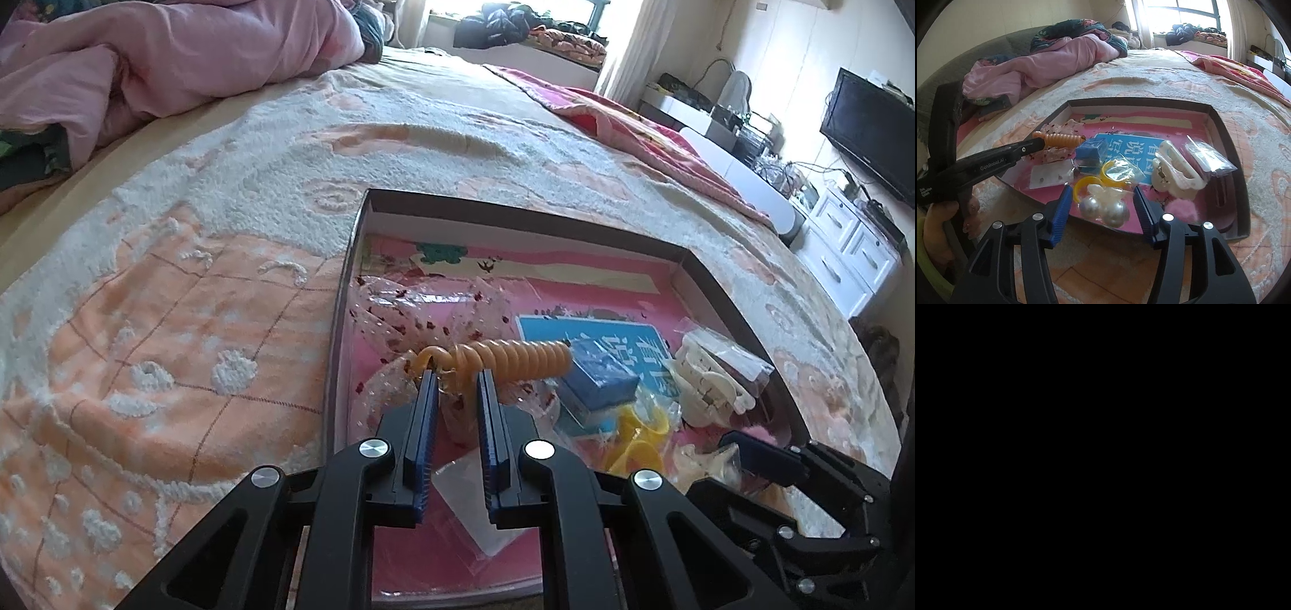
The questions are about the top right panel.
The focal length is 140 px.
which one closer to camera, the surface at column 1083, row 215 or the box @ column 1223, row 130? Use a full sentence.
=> The nearer to the camera, of the surface at column 1083, row 215 and the box @ column 1223, row 130, is the surface at column 1083, row 215.
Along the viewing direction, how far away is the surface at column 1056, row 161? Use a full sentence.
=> The surface at column 1056, row 161 has a depth from the camera of 19.3 cm.
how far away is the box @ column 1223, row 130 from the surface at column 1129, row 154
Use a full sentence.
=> A string stretched from the surface at column 1129, row 154 to the box @ column 1223, row 130 would measure 14.7 cm.
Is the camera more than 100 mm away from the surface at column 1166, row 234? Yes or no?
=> No.
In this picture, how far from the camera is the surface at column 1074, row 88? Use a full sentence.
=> The surface at column 1074, row 88 is at a depth of 48.1 cm.
